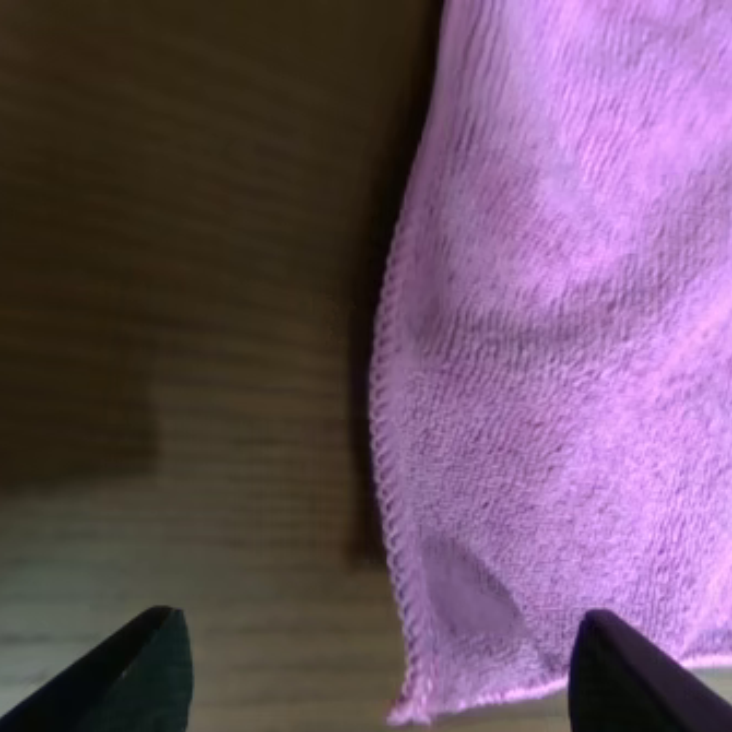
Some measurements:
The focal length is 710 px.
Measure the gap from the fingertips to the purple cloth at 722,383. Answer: 5.4 inches
